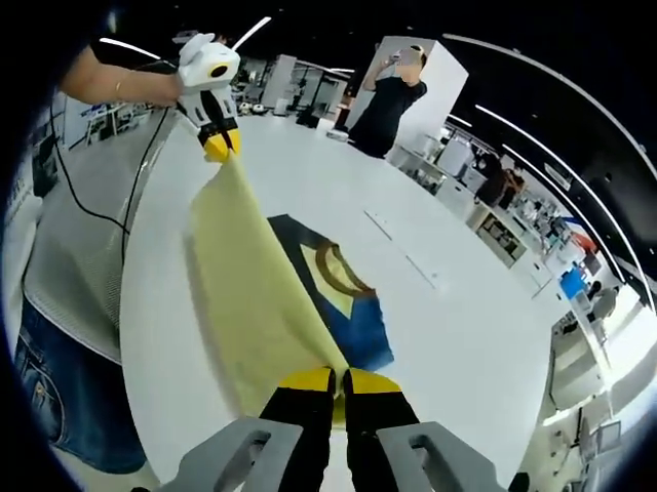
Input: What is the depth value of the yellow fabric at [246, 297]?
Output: About 16.5 cm
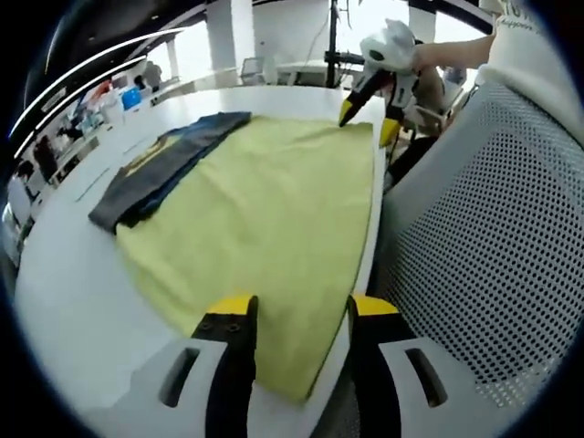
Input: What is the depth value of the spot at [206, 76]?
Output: About 218.3 cm
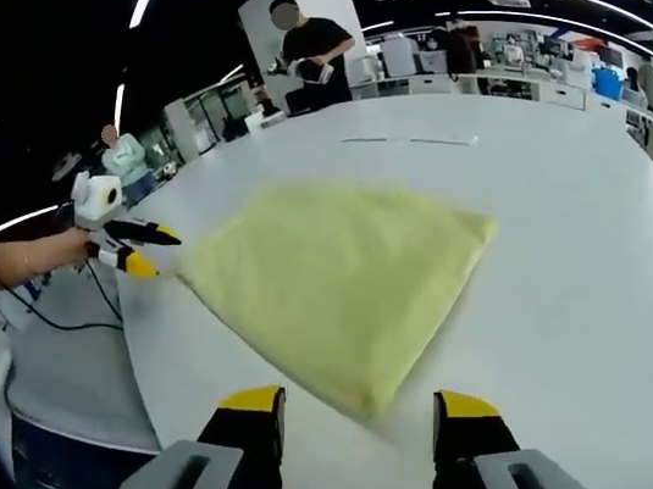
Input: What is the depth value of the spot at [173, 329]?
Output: About 24.9 cm
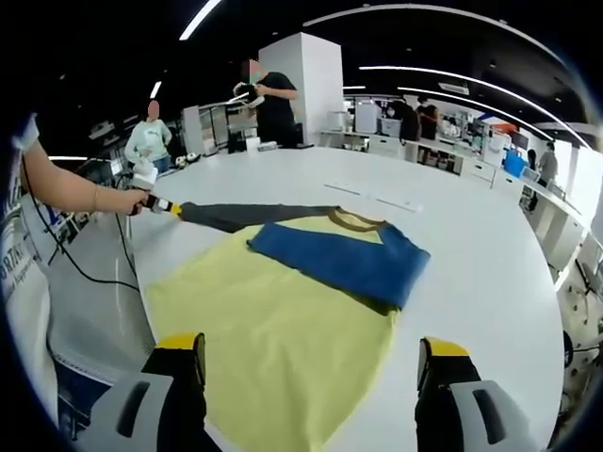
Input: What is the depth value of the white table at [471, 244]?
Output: About 33.0 cm
